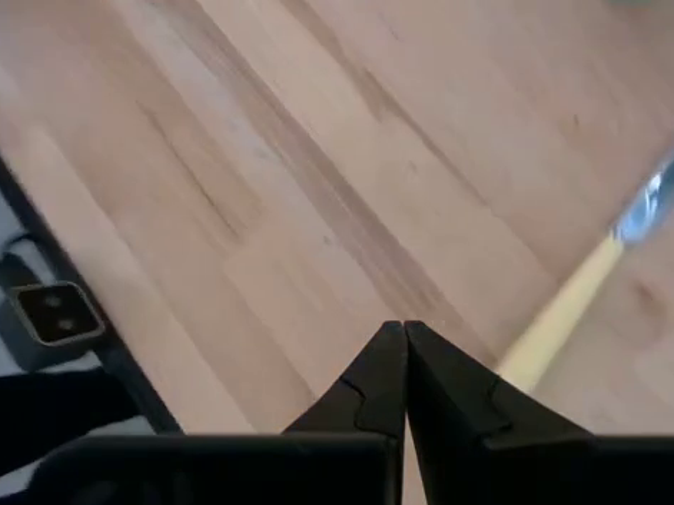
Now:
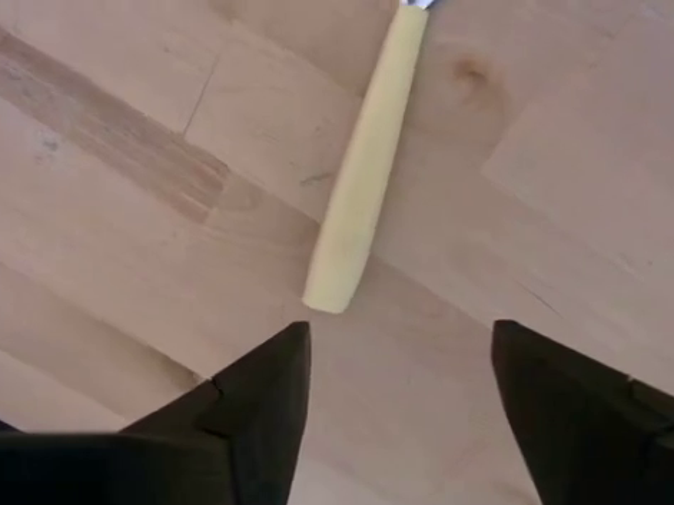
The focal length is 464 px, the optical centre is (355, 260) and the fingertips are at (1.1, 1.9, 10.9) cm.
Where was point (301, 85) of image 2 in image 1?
[519, 262]
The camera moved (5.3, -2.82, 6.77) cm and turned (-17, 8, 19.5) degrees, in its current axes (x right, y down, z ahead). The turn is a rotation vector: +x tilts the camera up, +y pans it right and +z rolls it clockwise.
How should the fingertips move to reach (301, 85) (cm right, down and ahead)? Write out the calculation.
In image 1: (519, 262)
Lens distortion: small
Corrected for the turn = (519, 262) rotated by (17, -8, -19.5) degrees = (425, 79)
Shift in x = 425 - 301 = 124 px
Pixels from centre = 425 - 355 = 70 px
Depth = (focal length * move right - pixels from centre * move ahead) / shift = (464 * 5.3 - 70 * 6.77) / 124 = (2459.2 - 473.9) / 124 = 1985.3 / 124 = 16.0 cm
Right of the camera = (x - centre x) * depth / focal length = (301 - 355) * 16.0 / 464 = -1.9 cm
Down from the camera = (y - centre y) * depth / focal length = (85 - 260) * 16.0 / 464 = -6.0 cm
Offset = (right, down, depth) - fingertips = (-1.9, -6.0, 16.0) - (1.1, 1.9, 10.9) = (-3.0, -7.9, 5.1) cm
Between the fingers? no
